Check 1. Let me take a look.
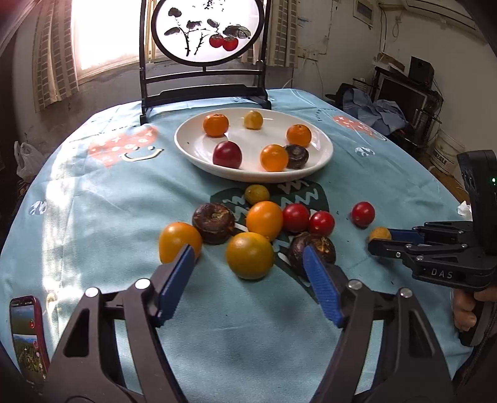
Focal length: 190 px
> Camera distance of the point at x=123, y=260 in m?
0.149 meters.
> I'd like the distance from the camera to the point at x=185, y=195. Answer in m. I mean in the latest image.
0.219 meters.
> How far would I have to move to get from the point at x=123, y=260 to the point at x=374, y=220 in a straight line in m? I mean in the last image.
0.296 meters.
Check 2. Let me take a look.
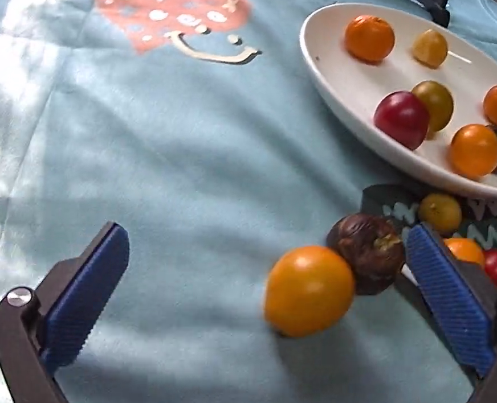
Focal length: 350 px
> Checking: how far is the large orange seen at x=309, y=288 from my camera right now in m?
0.138 meters.
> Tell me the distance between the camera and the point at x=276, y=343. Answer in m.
0.151 meters.
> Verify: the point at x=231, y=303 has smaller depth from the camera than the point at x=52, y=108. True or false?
True.
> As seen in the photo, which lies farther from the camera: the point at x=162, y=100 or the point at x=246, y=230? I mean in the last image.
The point at x=162, y=100.
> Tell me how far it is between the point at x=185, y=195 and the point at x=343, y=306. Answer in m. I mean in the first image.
0.199 meters.
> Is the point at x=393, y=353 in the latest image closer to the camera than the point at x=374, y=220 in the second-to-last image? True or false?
True.
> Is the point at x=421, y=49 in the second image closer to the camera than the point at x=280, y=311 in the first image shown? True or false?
False.
